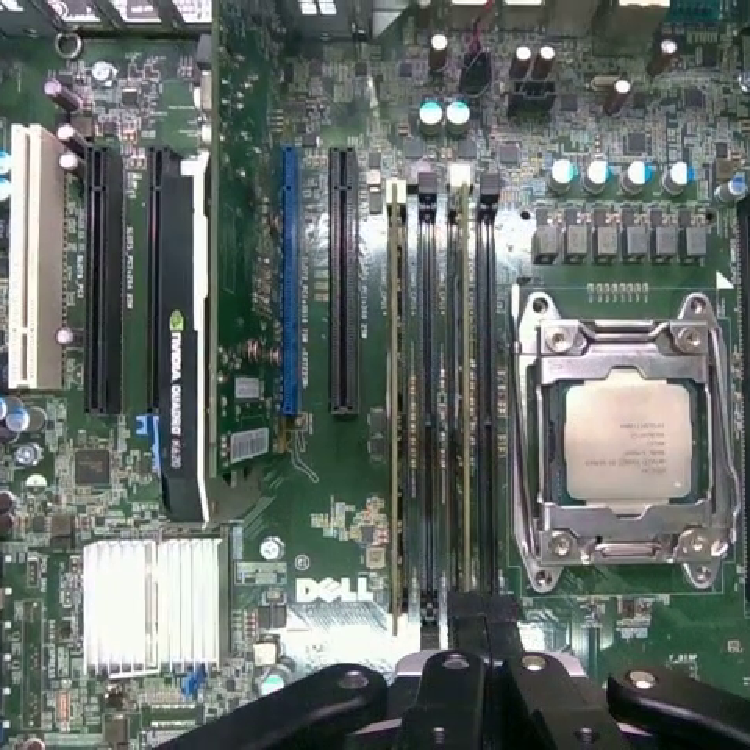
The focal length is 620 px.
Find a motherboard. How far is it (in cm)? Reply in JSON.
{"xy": [338, 94], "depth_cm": 21.7}
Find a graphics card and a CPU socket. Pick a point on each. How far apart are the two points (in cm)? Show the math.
Graphics card: pixel (182, 313), depth ≈ 14.4 cm
CPU socket: pixel (625, 446), depth ≈ 20.9 cm
Gap across the image ≈ 12.8 cm
Depth gap = 20.9 − 14.4 = 6.5 cm
Total distance = √(gap across the image² + depth gap²) = √(12.8² + 6.5²) = 14.4 cm
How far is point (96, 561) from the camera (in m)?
0.199
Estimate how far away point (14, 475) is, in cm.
20.9
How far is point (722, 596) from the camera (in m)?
0.215
